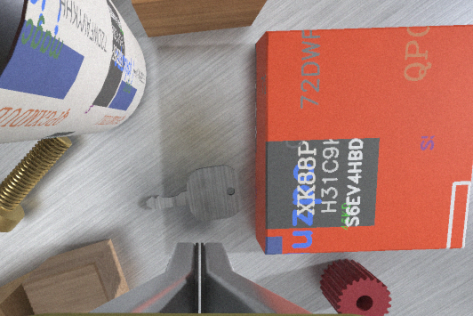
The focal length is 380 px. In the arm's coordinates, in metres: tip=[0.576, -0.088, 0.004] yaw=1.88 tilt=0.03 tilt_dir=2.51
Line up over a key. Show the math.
Key: pixel (206, 194)
Going straight down, the gripper lands at: (197, 238)
Error right in the picture ≈ 0.004 m
Error up in the picture ≈ 0.023 m
Picture right, in the arm's axes = (cos(yaw), sin(yaw)) = (cos(1.88), sin(1.88)) = (-0.304, 0.953)
Picture up, in the arm's axes = (-sin(yaw), cos(yaw)) = (-0.953, -0.304)
Move = error right · picture right + error up · picture up = 0.004 · (-0.304, 0.953) + 0.023 · (-0.953, -0.304) = (-0.023, -0.003) m
New position = tip + move = (0.576, -0.088) + (-0.023, -0.003) = (0.553, -0.091) m
Distance to move = √((-0.023)² + (-0.003)²) = 0.023 m
Lined up before moving (within 0.02 m)? 0.023 ≥ 0.02, so no
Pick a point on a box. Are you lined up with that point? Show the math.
Box: pixel (365, 137)
Going straight down, the gripper lands at: (197, 238)
Error right in the picture ≈ 0.067 m
Error up in the picture ≈ 0.050 m
Picture right, in the arm's axes = (cos(yaw), sin(yaw)) = (cos(1.88), sin(1.88)) = (-0.304, 0.953)
Picture up, in the arm's axes = (-sin(yaw), cos(yaw)) = (-0.953, -0.304)
Move = error right · picture right + error up · picture up = 0.067 · (-0.304, 0.953) + 0.050 · (-0.953, -0.304) = (-0.068, 0.049) m
New position = tip + move = (0.576, -0.088) + (-0.068, 0.049) = (0.508, -0.039) m
Distance to move = √((-0.068)² + 0.049²) = 0.084 m
Lined up (within 0.02 m)? 0.084 ≥ 0.02, so no
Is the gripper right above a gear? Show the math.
Gear: pixel (354, 285)
Going straight down, the gripper lands at: (197, 238)
Error right in the picture ≈ 0.068 m
Error up in the picture ≈ -0.014 m
Picture right, in the arm's axes = (cos(yaw), sin(yaw)) = (cos(1.88), sin(1.88)) = (-0.304, 0.953)
Picture up, in the arm's axes = (-sin(yaw), cos(yaw)) = (-0.953, -0.304)
Move = error right · picture right + error up · picture up = 0.068 · (-0.304, 0.953) + (-0.014) · (-0.953, -0.304) = (-0.007, 0.069) m
New position = tip + move = (0.576, -0.088) + (-0.007, 0.069) = (0.569, -0.019) m
Distance to move = √((-0.007)² + 0.069²) = 0.069 m
Lined up (within 0.02 m)? 0.069 ≥ 0.02, so no
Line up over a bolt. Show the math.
Bolt: pixel (17, 184)
Going straight down, the gripper lands at: (197, 238)
Error right in the picture ≈ -0.081 m
Error up in the picture ≈ 0.030 m
Picture right, in the arm's axes = (cos(yaw), sin(yaw)) = (cos(1.88), sin(1.88)) = (-0.304, 0.953)
Picture up, in the arm's axes = (-sin(yaw), cos(yaw)) = (-0.953, -0.304)
Move = error right · picture right + error up · picture up = -0.081 · (-0.304, 0.953) + 0.030 · (-0.953, -0.304) = (-0.004, -0.086) m
New position = tip + move = (0.576, -0.088) + (-0.004, -0.086) = (0.572, -0.174) m
Distance to move = √((-0.004)² + (-0.086)²) = 0.086 m
Lined up before moving (within 0.02 m)? 0.086 ≥ 0.02, so no
